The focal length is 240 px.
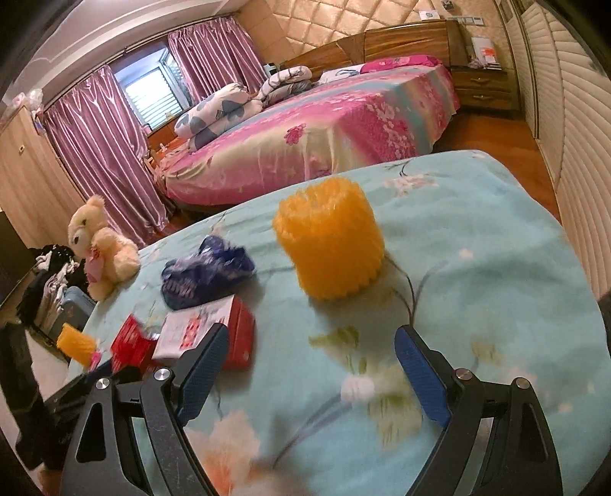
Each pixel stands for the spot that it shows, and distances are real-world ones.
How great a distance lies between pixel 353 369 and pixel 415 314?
4.7cm

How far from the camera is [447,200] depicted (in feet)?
0.571

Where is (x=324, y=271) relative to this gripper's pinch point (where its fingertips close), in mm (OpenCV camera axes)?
(7, -32, 12)

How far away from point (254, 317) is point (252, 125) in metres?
1.055

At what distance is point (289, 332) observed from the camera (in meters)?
0.158

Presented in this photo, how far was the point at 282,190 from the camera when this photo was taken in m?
0.314

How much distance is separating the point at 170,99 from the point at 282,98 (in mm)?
1943

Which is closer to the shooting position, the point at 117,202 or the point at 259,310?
the point at 259,310

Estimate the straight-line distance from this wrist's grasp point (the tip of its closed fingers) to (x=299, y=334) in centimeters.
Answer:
2.8

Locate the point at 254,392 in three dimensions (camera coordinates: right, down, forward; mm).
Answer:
(-37, 83, 136)

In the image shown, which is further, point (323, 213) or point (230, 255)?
point (230, 255)

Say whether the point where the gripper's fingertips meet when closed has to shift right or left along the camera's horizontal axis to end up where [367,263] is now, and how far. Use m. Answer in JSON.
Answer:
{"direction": "right", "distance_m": 0.033}

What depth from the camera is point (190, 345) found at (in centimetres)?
14.2

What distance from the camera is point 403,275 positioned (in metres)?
0.149

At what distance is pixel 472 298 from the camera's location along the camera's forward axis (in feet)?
0.381

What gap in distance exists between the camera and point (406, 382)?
0.105m

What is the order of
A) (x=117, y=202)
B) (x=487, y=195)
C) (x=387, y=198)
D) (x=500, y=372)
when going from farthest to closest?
1. (x=117, y=202)
2. (x=387, y=198)
3. (x=487, y=195)
4. (x=500, y=372)

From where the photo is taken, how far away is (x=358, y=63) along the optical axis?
5.141ft

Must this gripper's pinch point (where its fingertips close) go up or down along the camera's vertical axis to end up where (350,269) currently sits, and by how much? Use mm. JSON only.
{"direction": "up", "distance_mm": 34}

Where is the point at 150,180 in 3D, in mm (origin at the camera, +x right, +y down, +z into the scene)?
(-1528, -805, 1783)

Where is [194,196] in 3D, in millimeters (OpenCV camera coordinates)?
(-639, -374, 1151)

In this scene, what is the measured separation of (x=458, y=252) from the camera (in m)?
0.140

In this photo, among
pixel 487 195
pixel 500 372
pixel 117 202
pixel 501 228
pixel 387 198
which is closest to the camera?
pixel 500 372

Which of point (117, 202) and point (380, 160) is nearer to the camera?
point (380, 160)

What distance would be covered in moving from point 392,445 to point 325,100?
87.7cm

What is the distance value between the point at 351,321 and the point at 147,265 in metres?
0.408

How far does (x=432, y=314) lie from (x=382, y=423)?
2.63 inches
